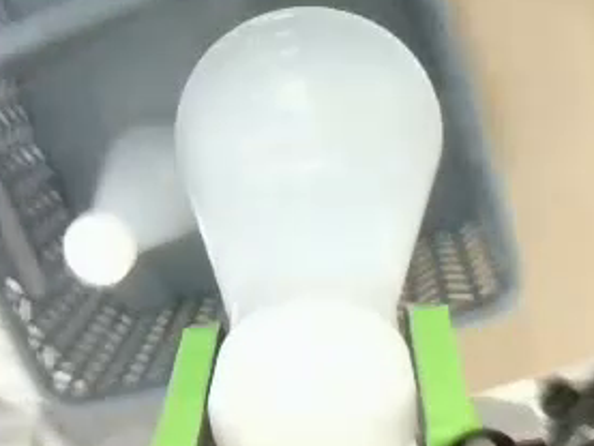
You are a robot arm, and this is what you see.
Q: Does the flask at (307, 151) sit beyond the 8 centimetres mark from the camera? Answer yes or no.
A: yes
